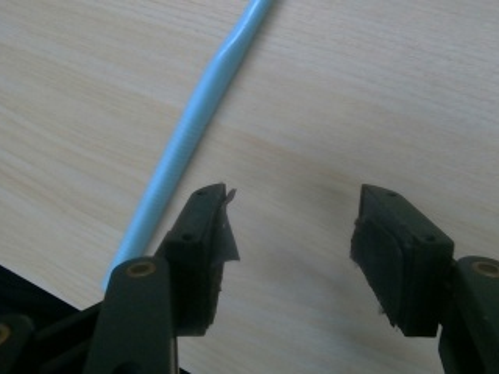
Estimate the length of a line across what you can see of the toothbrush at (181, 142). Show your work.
Real size: about 1.1 cm
Opposite edges: (171, 137), (195, 149)
Size in pixels = sqrt((195 - 171)^2 + (149 - 137)^2) = 27 px
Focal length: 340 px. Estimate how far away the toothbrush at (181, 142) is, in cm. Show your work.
Distance = focal length * real size / size in pixels = 340 * 1.1 / 27 = 13.9 cm
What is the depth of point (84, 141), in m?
0.16
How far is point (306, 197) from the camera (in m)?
0.13
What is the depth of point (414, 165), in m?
0.12
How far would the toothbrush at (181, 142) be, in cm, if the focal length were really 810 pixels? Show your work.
Distance = focal length * real size / size in pixels = 810 * 1.1 / 27 = 33.0 cm
